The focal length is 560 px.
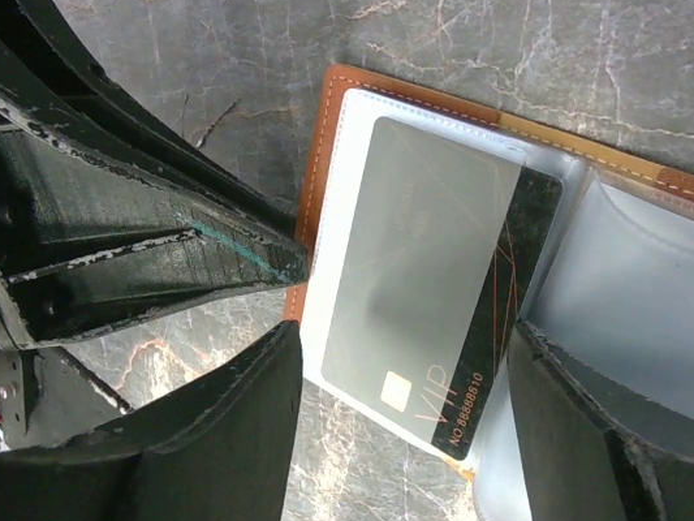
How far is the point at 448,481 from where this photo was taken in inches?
6.94

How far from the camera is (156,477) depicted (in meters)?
0.07

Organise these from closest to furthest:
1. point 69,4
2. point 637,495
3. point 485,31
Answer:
point 637,495 < point 485,31 < point 69,4

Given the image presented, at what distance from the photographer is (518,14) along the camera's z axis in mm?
136

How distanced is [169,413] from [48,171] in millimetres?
95

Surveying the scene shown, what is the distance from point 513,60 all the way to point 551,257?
0.166 ft

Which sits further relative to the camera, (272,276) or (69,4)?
(69,4)

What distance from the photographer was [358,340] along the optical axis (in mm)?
174

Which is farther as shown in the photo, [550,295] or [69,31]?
[69,31]

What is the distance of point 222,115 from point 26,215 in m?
0.08

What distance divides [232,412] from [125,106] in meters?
0.12

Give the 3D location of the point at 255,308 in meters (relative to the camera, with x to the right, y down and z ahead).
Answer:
(-0.035, 0.019, 0.225)

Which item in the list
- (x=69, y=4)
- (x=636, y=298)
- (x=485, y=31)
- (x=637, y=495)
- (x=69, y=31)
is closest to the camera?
(x=637, y=495)

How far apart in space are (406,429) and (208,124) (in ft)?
0.45

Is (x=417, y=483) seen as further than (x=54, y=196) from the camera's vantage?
Yes

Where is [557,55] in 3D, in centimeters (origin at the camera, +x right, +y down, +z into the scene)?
(5.1, -4.9, 13.1)

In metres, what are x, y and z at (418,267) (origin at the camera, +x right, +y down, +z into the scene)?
(0.020, 0.002, 0.155)

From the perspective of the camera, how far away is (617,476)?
0.218ft

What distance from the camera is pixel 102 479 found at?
55 millimetres

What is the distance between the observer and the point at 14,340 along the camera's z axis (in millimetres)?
166

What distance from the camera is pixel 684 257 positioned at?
115 millimetres

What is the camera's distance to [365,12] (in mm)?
166

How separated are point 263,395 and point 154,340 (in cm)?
18.9
